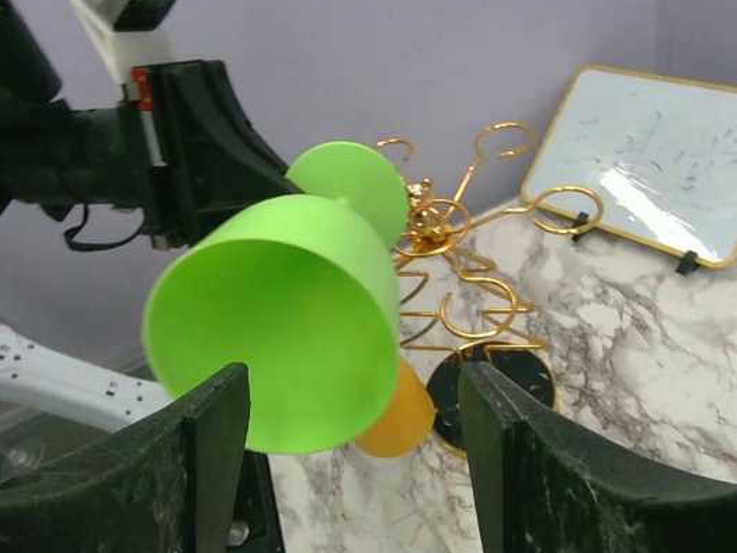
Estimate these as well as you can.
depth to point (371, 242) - 202 mm
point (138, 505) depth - 77 mm
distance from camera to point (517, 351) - 655 mm
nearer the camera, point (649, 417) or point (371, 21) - Point (649, 417)
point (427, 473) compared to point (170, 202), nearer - Point (170, 202)
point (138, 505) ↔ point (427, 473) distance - 574 mm
